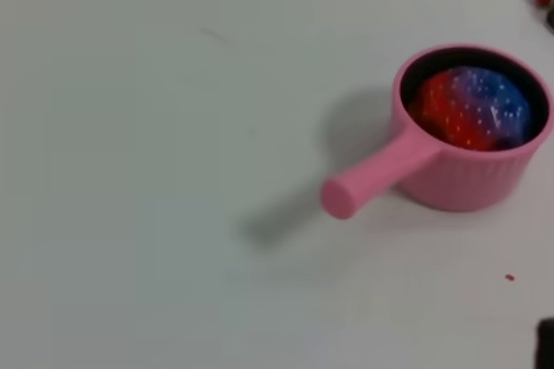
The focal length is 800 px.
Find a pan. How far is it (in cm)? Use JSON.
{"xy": [459, 180], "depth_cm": 44.0}
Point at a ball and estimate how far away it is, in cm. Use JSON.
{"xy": [476, 107], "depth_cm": 44.3}
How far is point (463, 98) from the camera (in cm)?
44.8
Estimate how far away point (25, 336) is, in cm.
40.6
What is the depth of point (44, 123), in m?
0.501
